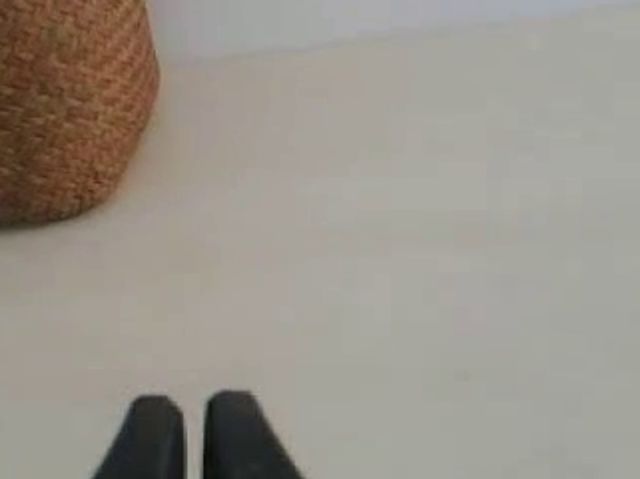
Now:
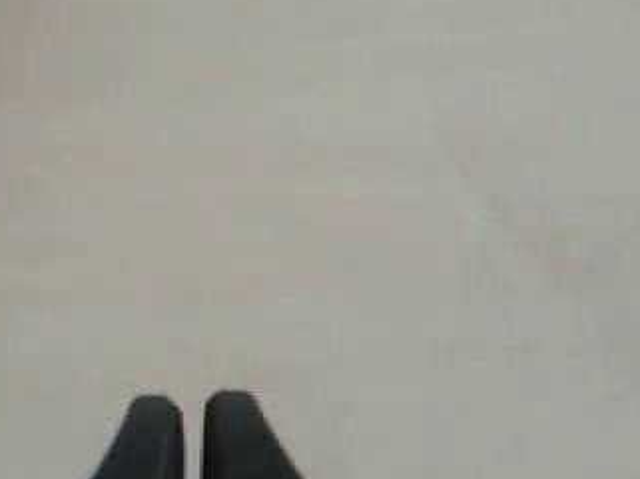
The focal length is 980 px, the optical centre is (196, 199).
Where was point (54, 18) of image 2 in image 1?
[301, 91]
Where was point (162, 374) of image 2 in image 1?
[431, 463]
